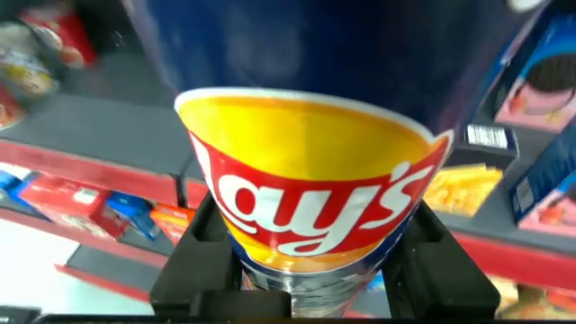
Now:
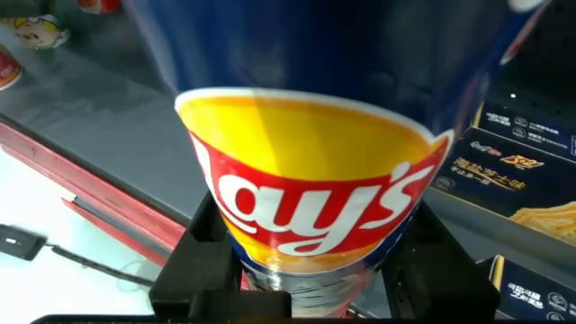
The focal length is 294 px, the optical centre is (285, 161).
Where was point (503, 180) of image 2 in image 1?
hidden
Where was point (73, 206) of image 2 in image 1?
[66, 270]
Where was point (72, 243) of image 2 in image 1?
[67, 305]
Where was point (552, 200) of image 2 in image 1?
hidden
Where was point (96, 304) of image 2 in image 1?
out of view
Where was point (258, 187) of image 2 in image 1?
on the gripper
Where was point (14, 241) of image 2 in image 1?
[7, 318]
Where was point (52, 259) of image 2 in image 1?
out of view
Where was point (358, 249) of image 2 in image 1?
on the gripper
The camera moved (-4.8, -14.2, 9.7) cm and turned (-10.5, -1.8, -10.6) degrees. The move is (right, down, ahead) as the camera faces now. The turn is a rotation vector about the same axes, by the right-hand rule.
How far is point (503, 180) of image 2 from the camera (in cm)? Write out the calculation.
Same point in image 1: hidden, so can't triangulate
Depth by eye ~ 25.9 cm
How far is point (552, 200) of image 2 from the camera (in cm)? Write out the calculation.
Same point in image 1: hidden, so can't triangulate
Depth by eye ~ 25.0 cm
